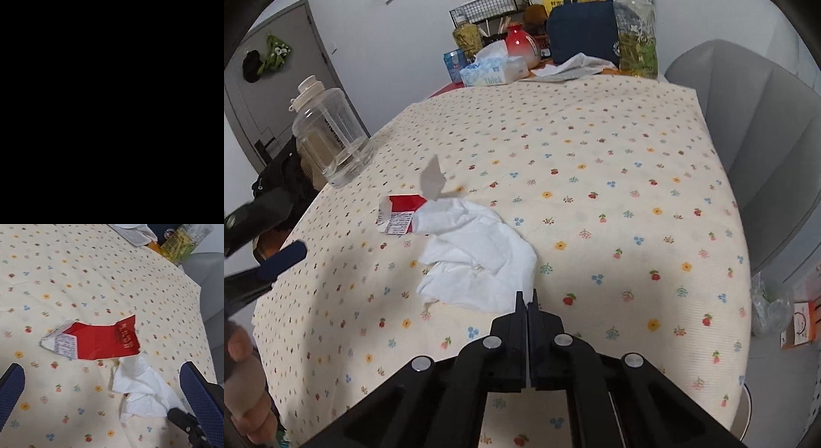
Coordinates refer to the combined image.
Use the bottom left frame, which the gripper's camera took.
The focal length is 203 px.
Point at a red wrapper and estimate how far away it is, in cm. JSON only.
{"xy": [98, 340], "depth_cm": 23.4}
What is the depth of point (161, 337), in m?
0.323
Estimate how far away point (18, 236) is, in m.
0.288
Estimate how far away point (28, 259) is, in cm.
26.8
